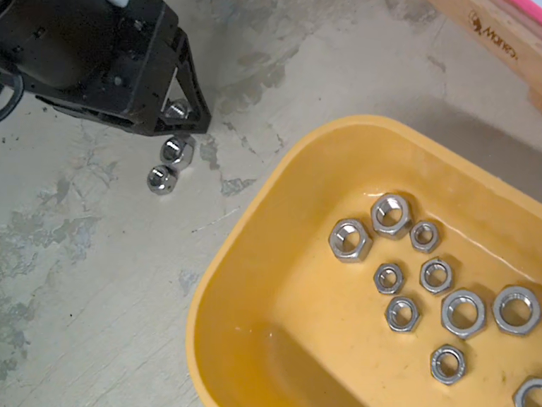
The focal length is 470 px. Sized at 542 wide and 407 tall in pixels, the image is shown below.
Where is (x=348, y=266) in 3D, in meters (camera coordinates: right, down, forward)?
(0.050, 0.038, 0.297)

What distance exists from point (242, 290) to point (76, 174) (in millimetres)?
231

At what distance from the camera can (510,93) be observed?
285mm

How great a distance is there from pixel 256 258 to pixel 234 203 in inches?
3.48

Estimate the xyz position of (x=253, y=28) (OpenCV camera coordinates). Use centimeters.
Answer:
(-0.9, -12.9, 40.9)

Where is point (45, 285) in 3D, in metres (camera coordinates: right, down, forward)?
(-0.174, 0.064, 0.426)

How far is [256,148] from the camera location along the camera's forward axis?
36.8cm

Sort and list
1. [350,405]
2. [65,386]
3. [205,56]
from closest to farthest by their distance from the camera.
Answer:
[350,405] < [65,386] < [205,56]

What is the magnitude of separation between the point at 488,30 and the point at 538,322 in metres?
0.148

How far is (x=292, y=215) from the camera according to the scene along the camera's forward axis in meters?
0.284

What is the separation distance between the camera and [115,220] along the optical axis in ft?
1.349

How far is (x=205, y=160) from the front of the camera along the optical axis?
1.273 feet

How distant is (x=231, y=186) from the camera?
36.7 cm

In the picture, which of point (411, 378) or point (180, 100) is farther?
point (180, 100)

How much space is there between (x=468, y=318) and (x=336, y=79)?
0.187 meters

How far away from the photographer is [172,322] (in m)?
0.353

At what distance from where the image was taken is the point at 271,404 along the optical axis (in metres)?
0.269

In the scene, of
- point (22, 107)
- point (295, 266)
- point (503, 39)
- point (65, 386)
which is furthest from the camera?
point (22, 107)

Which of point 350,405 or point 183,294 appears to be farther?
point 183,294

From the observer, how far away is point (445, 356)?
24.9 centimetres

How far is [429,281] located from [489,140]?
0.092 metres

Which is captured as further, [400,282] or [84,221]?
[84,221]

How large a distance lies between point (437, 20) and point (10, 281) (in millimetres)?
391
